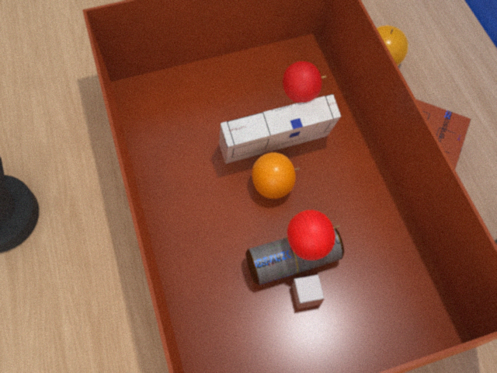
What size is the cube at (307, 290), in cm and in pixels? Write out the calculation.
True span ≈ 4.0 cm
Opposite edges: (304, 276), (311, 305)
Span in the image = √((311 - 304)² + (305 - 276)²) = 30 px
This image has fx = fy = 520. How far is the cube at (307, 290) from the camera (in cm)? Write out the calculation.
Depth = focal length × true span / span in the image = 520 × 4.0 / 30 = 69.3 cm
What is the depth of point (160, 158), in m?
0.850
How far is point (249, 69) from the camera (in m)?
0.933
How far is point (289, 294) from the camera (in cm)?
75.5
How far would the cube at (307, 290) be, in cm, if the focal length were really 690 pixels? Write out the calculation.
Depth = focal length × true span / span in the image = 690 × 4.0 / 30 = 92.0 cm
